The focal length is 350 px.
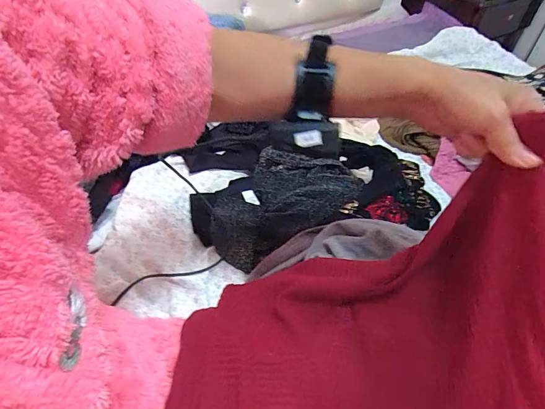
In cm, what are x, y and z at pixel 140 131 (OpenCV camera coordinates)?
(-10.1, -5.6, 26.5)

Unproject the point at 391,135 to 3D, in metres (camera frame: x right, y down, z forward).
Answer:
(0.294, -0.171, 0.854)

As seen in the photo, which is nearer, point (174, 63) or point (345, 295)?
point (174, 63)

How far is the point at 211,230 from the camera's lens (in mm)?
626

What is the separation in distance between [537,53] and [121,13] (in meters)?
1.783

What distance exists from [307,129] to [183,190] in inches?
16.35

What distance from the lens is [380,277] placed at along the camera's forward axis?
1.360 feet

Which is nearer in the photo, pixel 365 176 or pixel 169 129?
pixel 169 129

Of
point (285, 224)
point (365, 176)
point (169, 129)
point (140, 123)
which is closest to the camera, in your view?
point (140, 123)

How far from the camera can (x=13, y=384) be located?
0.590ft

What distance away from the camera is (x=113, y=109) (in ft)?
0.815

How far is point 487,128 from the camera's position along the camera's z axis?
294 mm

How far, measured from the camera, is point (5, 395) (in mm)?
172

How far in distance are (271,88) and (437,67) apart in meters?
0.147

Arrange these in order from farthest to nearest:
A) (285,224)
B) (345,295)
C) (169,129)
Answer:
(285,224)
(345,295)
(169,129)

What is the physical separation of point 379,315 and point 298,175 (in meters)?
0.336

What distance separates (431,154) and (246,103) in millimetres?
622

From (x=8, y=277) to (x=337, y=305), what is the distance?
339 mm

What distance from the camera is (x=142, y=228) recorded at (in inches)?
24.96

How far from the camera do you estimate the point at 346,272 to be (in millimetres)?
442

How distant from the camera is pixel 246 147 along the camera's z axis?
0.742 m

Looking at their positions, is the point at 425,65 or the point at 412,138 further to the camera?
the point at 412,138

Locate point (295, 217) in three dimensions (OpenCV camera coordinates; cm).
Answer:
(3.8, 2.1, 58.0)
